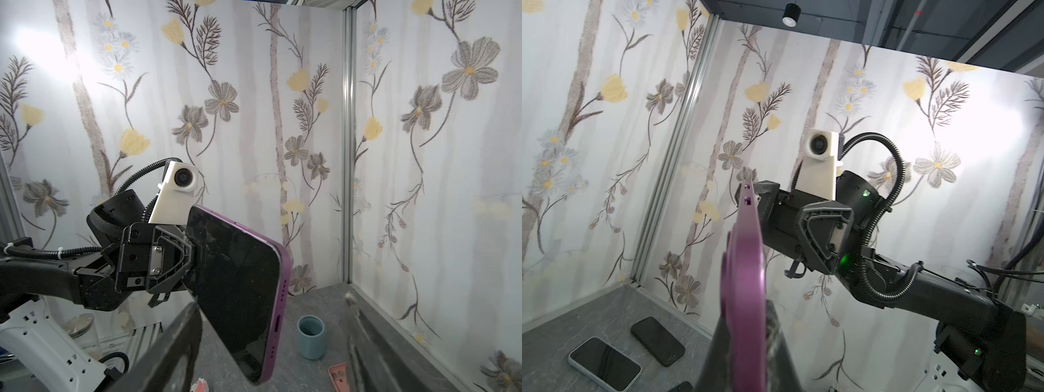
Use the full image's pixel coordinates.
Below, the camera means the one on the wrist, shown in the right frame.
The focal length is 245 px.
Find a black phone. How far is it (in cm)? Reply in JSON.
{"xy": [657, 341], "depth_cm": 65.1}
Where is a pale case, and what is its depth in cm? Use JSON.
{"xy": [604, 363], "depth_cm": 54.5}
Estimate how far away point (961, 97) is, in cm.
66.6
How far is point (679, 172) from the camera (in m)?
0.916
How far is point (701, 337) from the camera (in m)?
0.733
